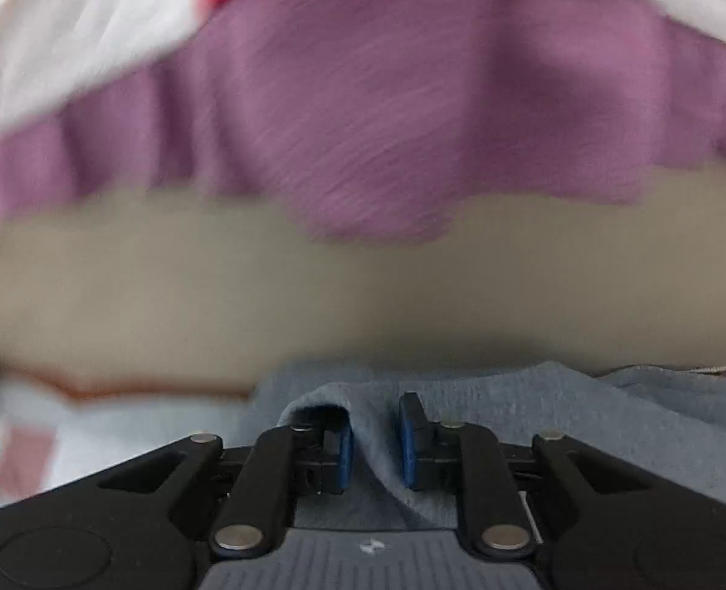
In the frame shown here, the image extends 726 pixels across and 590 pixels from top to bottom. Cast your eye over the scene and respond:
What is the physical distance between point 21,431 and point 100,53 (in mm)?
326

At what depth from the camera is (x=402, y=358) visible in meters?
0.241

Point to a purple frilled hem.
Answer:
[364,105]

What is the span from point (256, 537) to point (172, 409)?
263 millimetres

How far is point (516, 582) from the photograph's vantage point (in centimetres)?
5.0

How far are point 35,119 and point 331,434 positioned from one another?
16.8 centimetres

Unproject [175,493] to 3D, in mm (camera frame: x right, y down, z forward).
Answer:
(-33, 34, 70)

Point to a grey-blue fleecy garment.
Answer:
(669, 428)

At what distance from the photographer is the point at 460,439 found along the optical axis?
0.319 ft

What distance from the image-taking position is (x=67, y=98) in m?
0.133

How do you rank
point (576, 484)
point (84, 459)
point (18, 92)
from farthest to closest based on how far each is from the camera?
point (84, 459) → point (18, 92) → point (576, 484)

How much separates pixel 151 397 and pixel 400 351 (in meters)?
0.190

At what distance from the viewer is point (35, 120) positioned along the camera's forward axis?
140 millimetres

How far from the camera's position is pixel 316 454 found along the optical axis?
9.9cm

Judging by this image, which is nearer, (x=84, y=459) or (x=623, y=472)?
(x=623, y=472)

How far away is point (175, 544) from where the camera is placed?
0.056 metres

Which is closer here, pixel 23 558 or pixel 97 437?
pixel 23 558

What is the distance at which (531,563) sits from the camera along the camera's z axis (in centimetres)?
5.6

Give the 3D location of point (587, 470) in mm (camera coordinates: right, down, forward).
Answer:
(47, 36, 81)
